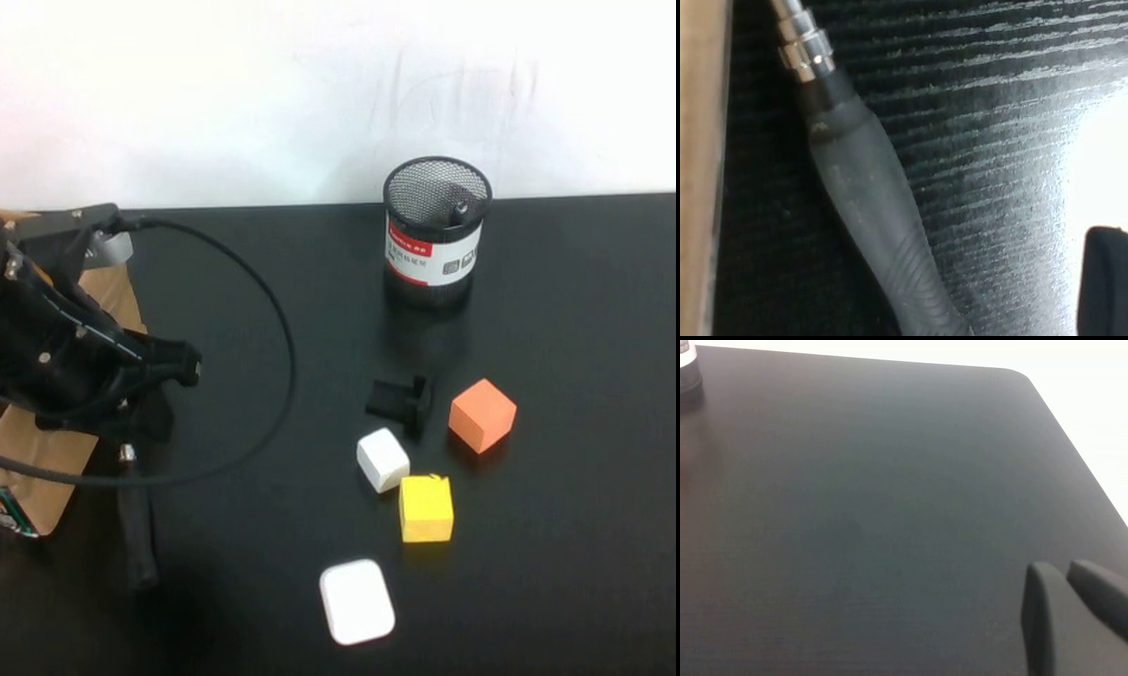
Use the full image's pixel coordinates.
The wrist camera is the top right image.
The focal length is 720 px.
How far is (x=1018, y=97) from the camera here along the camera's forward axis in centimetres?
21.8

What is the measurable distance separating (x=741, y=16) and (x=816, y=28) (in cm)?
2.0

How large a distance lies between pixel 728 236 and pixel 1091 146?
11.5 cm

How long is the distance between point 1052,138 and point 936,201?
0.042 metres

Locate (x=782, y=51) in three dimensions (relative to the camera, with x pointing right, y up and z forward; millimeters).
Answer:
(-32, 31, 190)

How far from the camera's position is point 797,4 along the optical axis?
189mm

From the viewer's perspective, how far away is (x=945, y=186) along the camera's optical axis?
8.59 inches

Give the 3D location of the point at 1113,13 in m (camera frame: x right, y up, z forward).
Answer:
(0.065, 0.048, 0.221)

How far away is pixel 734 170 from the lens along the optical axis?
0.655 ft

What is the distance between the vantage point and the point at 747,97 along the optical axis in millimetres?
197

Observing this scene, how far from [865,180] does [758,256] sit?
0.041 meters

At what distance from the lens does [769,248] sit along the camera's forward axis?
207 millimetres

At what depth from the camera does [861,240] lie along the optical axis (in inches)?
7.83

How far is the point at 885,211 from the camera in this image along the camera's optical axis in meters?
0.196
